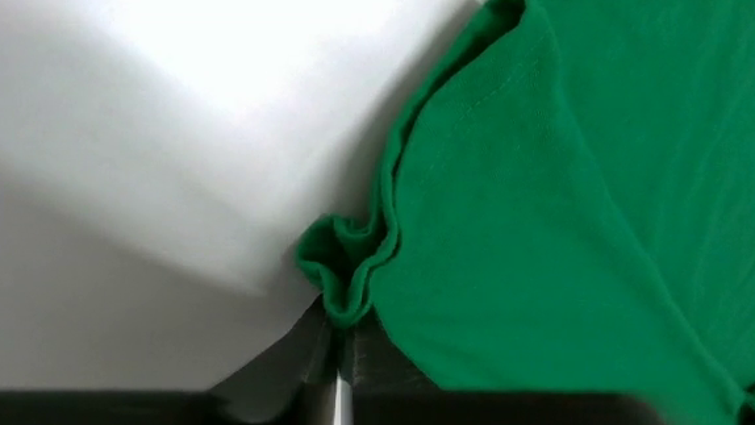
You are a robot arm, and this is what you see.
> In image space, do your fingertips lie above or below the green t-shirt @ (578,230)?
Below.
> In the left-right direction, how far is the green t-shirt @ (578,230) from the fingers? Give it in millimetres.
Right 83 mm.
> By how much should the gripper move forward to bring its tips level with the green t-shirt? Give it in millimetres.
42 mm.
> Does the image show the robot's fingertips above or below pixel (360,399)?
Above.
